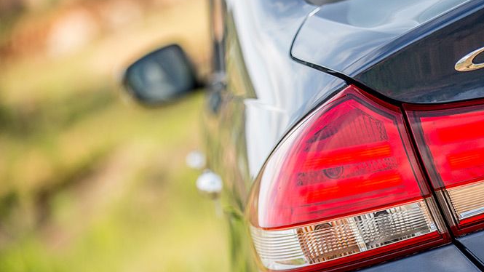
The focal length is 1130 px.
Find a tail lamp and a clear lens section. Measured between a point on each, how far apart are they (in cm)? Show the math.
Tail lamp: pixel (395, 196), depth ~ 132.5 cm
Clear lens section: pixel (342, 236), depth ~ 133.6 cm
Offset in the image plane ~ 8.0 cm
Depth offset = 133.6 - 132.5 = 1.1 cm
Straight-line distance = sqrt(offset in the image plane**2 + depth offset**2) = sqrt(8.0**2 + 1.1**2) = 8.1 cm
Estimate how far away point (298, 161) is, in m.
1.343
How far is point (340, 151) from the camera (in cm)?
133.2
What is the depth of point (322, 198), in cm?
134.0
